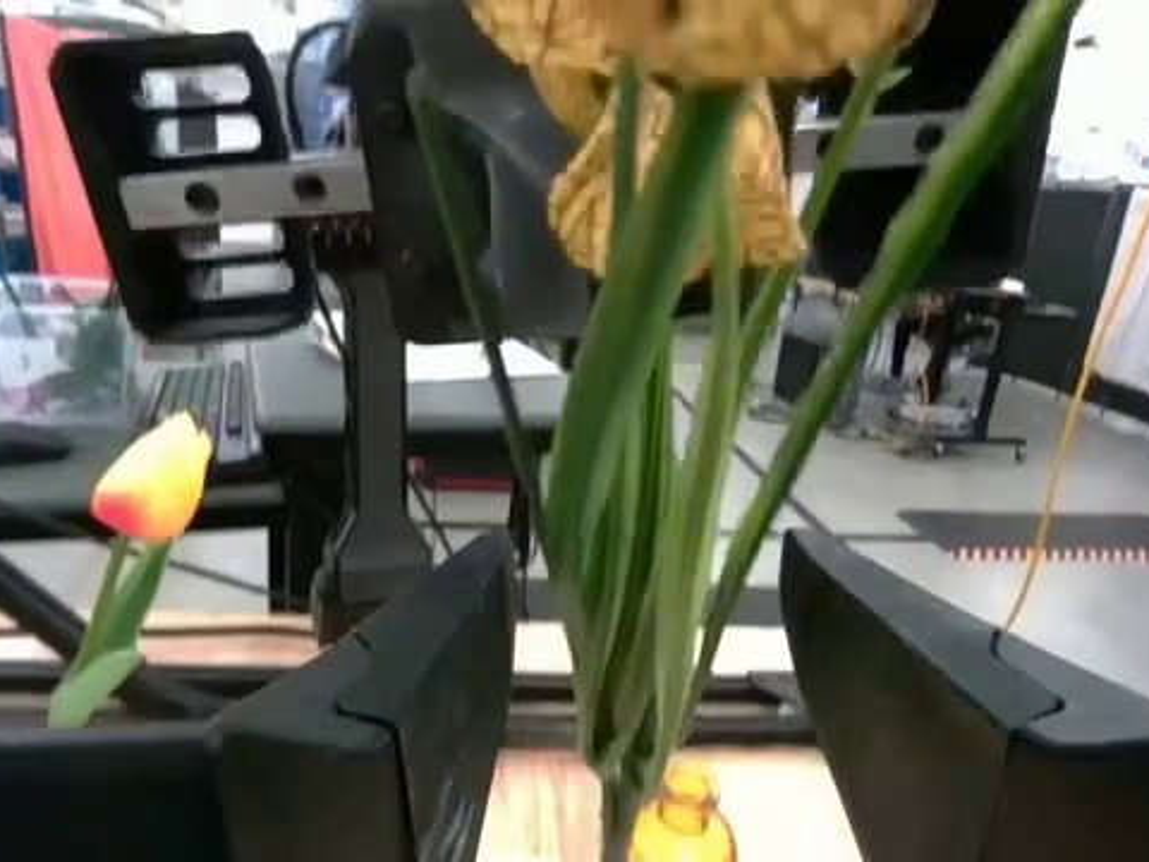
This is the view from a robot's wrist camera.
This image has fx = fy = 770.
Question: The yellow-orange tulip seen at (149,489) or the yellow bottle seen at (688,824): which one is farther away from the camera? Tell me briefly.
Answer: It would be the yellow bottle.

